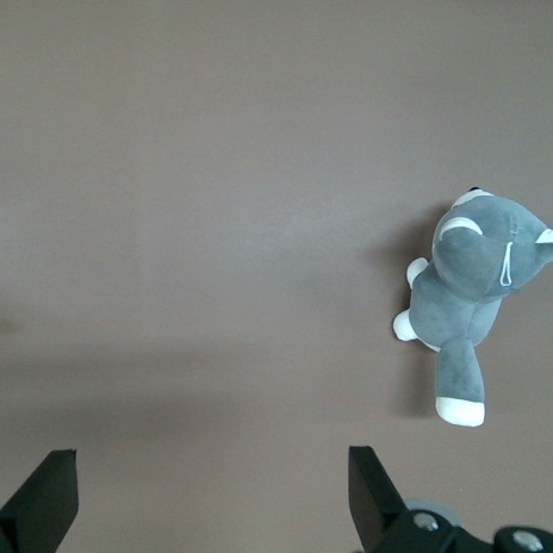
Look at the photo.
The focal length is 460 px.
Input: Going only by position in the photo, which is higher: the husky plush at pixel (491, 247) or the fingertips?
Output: the husky plush at pixel (491, 247)
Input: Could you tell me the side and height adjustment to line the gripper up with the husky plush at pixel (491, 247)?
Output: 271 millimetres right and 65 millimetres up
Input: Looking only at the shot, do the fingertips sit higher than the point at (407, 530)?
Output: yes
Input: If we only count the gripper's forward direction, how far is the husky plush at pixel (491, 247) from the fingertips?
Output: 320 millimetres
